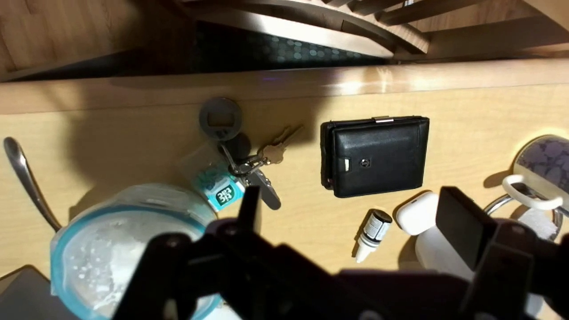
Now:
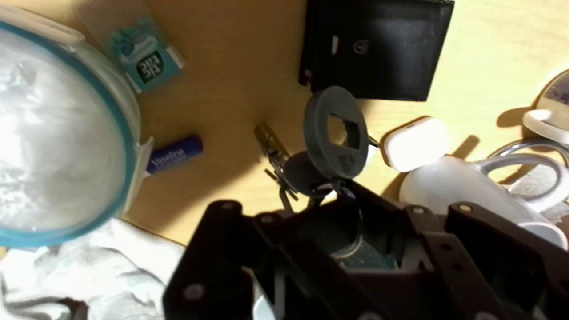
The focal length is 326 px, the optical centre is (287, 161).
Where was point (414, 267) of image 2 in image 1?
on the gripper
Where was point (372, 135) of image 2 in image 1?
[385, 210]
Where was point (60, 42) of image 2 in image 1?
[176, 208]
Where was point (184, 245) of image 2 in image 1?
hidden
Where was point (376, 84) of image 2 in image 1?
[382, 182]
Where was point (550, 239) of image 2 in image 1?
hidden
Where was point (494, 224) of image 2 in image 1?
on the gripper
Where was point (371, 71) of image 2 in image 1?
[376, 174]
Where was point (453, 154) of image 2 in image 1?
hidden
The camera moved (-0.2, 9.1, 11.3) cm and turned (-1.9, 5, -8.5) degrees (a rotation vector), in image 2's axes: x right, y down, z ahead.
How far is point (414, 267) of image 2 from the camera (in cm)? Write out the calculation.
Same point in image 1: it moves with the camera, so can't triangulate
Estimated depth ≈ 10.4 cm
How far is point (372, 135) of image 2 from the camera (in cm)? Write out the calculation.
Same point in image 1: (385, 210)
Lens distortion: small
Corrected for the turn = (385, 210) rotated by (1.9, -5, 8.5) degrees = (347, 210)
Shift in y = 210 − 135 = 75 px
Pixels from centre = 210 − 161 = 49 px
Depth = (focal length × move down − pixels from centre × move ahead) ÷ shift = (326 × 9.1 − 49 × 11.3) ÷ 75 = (2966.6 − 553.7) ÷ 75 = 2412.9 ÷ 75 = 32.2 cm
